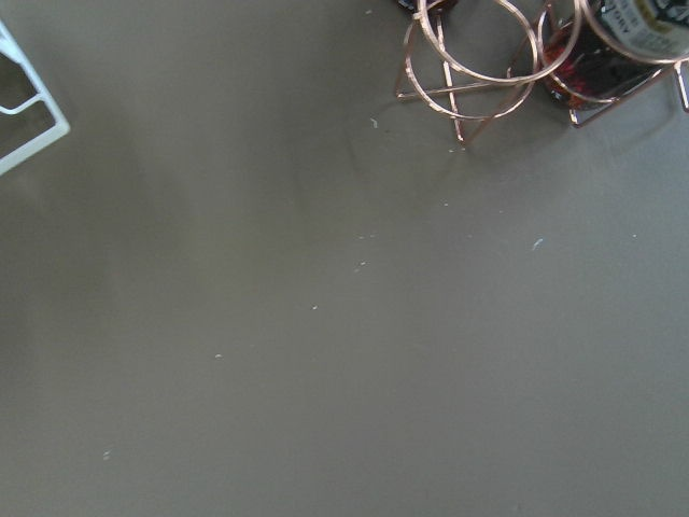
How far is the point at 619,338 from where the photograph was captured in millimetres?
376

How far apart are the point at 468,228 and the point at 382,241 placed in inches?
2.59

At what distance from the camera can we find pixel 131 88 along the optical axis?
14.76 inches

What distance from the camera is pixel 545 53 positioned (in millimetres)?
362

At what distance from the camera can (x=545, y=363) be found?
0.37 m

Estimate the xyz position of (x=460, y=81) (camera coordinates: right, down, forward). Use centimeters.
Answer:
(8.8, -13.8, 38.3)

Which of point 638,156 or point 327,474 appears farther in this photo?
point 638,156

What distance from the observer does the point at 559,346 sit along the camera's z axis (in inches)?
14.73

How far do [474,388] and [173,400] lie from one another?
0.22 metres

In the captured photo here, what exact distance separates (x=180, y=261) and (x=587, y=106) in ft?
1.05

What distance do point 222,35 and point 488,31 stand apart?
0.670 feet

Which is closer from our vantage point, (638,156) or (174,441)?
(174,441)

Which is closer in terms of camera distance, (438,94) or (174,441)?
(174,441)

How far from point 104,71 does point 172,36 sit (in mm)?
57

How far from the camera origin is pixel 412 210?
377 millimetres

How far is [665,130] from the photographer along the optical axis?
15.22 inches

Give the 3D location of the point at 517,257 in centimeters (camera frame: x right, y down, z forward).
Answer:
(13.0, -0.3, 37.7)

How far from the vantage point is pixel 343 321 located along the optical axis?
0.37 m

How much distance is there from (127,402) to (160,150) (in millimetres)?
186

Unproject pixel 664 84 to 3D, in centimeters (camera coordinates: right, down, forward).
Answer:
(25.0, -13.8, 38.9)

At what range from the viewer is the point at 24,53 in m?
0.37
